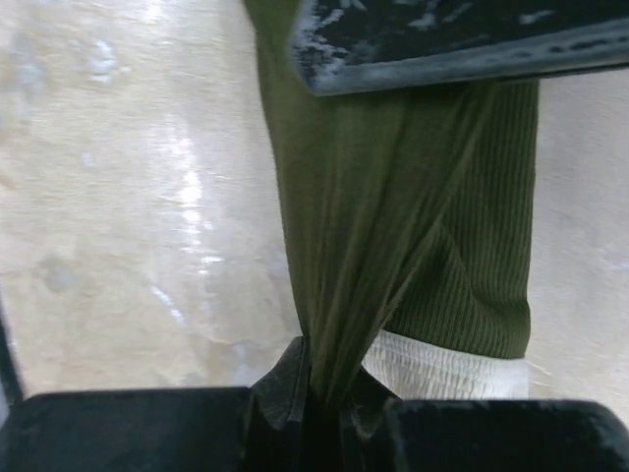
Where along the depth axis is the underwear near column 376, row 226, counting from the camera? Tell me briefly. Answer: 9.7 centimeters.
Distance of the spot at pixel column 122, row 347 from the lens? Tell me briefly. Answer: Around 16.1 centimeters.
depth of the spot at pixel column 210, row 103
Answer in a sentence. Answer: Its depth is about 13.9 centimeters.
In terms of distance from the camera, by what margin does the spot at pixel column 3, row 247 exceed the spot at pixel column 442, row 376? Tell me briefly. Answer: 2.9 centimeters more distance.
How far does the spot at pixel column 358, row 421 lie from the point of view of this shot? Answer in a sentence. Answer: I'd estimate 7.2 centimeters.
